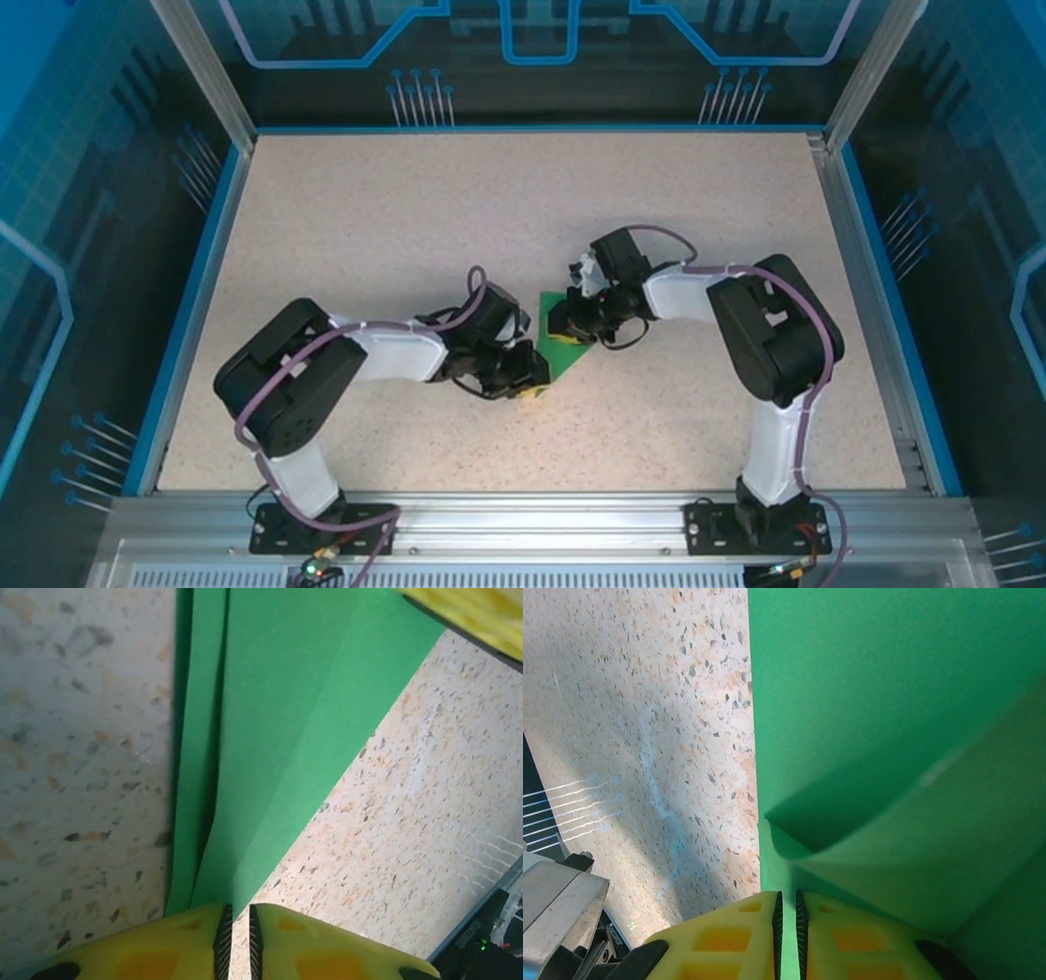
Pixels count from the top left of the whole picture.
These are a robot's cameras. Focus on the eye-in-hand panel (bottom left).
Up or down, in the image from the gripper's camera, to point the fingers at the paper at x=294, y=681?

Up.

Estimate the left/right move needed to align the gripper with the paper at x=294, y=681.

1.1 cm to the right.

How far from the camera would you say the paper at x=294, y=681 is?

7.8 cm.

